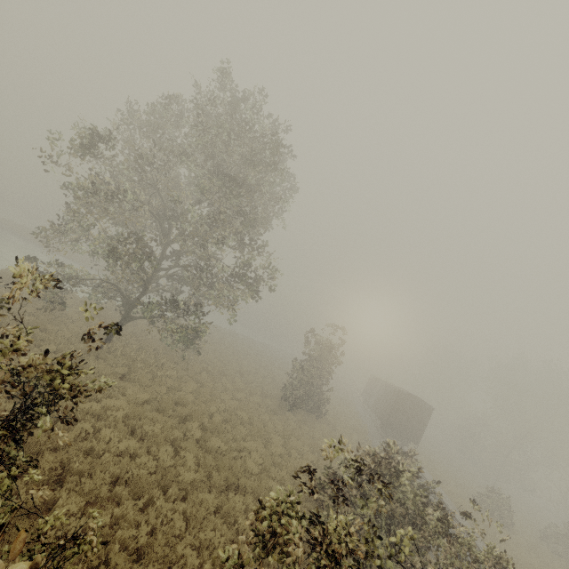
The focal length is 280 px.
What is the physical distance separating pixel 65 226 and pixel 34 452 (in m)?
12.1

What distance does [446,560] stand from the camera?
6.95 metres

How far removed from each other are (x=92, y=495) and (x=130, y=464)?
4.29 feet

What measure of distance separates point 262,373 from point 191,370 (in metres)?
11.7

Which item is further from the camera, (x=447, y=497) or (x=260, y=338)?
(x=260, y=338)

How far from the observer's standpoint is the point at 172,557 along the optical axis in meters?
5.93

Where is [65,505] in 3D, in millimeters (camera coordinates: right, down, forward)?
(-4565, 4602, 5926)

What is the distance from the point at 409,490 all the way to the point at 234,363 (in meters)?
18.1

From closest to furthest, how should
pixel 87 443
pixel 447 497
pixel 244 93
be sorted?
pixel 87 443
pixel 244 93
pixel 447 497

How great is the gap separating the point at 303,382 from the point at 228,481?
39.8 feet

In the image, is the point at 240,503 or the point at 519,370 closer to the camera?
the point at 240,503

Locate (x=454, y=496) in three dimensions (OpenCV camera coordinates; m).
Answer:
(12.46, 15.52, 20.83)

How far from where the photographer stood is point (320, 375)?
23547mm

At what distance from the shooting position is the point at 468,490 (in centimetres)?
2636

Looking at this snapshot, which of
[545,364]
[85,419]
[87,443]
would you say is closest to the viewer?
[87,443]

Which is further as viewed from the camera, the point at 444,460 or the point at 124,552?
the point at 444,460

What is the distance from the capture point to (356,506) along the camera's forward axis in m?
9.27

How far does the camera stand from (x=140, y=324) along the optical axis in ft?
71.4
